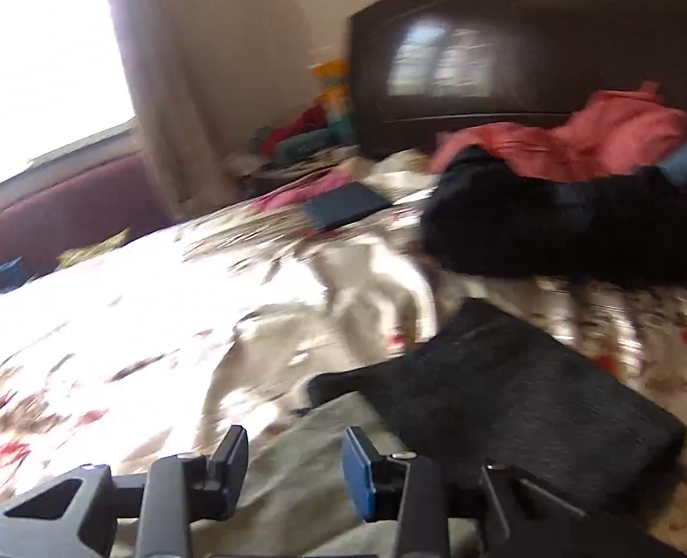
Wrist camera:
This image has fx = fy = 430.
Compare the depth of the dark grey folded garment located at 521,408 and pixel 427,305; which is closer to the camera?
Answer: the dark grey folded garment located at 521,408
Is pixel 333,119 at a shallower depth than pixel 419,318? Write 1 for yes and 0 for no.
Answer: 0
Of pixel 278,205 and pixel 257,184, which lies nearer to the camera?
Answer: pixel 278,205
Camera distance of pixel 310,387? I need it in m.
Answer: about 0.297 metres
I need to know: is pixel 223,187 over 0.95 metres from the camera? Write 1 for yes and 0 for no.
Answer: 1
